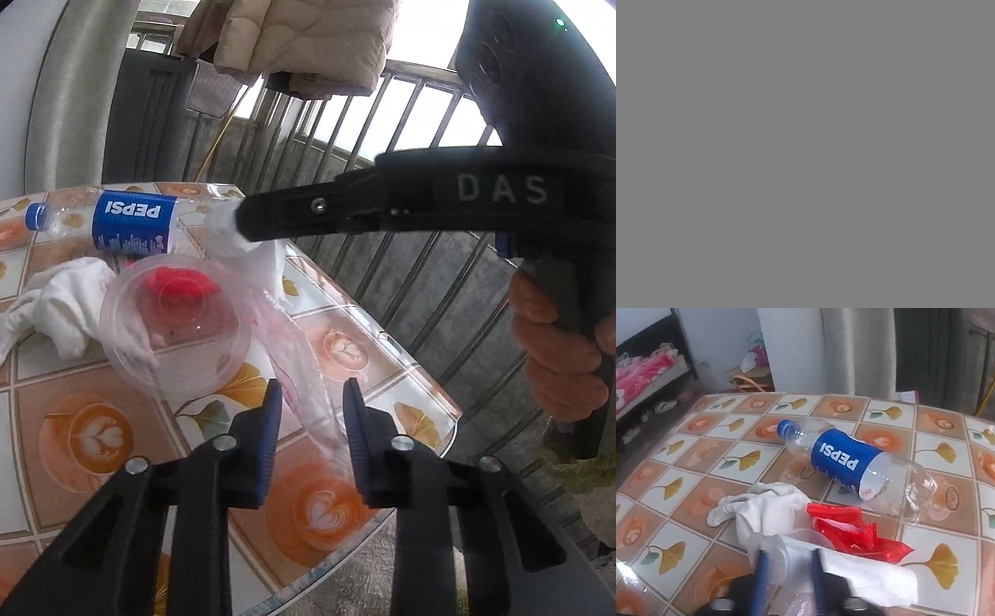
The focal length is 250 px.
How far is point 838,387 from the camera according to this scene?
3.071 feet

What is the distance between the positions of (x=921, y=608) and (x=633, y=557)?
32.1 centimetres

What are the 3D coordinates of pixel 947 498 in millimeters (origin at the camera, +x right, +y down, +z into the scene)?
(166, 35, 249)

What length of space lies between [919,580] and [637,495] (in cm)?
40.9

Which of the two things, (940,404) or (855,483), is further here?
(940,404)

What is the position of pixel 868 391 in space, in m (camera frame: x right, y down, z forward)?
(0.247, -0.281, 0.913)

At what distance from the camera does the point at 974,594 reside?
154 millimetres

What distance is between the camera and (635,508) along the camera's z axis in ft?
0.999

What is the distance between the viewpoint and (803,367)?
101.0 centimetres

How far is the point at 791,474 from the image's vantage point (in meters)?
0.316

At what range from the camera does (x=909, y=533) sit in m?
0.221

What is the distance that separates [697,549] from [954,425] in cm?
43.7

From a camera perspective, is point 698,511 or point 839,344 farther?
point 839,344

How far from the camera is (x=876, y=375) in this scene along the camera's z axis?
0.862 meters

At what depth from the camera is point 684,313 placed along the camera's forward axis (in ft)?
6.000

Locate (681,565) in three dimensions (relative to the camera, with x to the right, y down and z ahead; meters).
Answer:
(-0.133, 0.107, 0.220)

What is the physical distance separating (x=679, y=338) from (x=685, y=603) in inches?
99.04

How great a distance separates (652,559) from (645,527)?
0.208ft

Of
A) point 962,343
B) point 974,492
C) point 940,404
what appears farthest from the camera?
point 940,404

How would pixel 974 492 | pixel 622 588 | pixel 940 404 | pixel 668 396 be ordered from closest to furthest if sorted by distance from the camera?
pixel 622 588, pixel 974 492, pixel 940 404, pixel 668 396

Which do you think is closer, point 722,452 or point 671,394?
point 722,452

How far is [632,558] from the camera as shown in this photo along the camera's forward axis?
9.05 inches

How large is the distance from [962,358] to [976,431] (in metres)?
0.594
